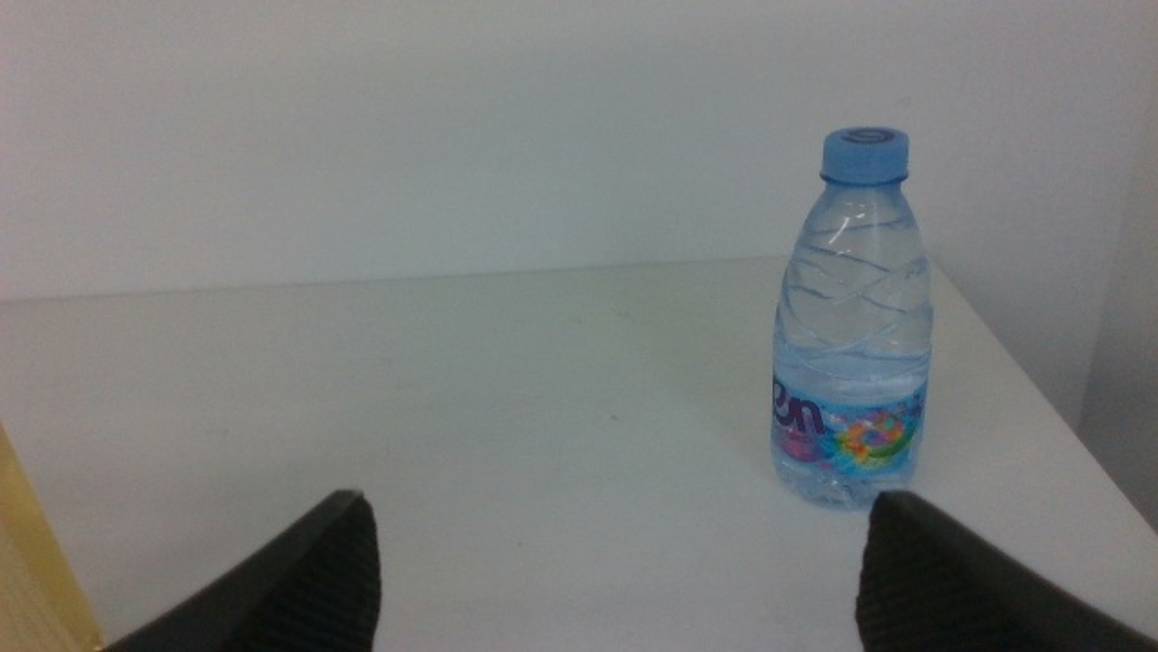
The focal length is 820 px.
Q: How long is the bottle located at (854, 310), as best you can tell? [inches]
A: 6.6 inches
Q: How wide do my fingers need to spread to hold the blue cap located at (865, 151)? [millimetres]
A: 31 millimetres
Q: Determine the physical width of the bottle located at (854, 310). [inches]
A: 2.5 inches
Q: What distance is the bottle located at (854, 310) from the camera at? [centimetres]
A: 33.5 centimetres
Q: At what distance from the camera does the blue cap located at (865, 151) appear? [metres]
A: 0.312 metres
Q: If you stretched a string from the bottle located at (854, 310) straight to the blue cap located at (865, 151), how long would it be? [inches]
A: 2.5 inches
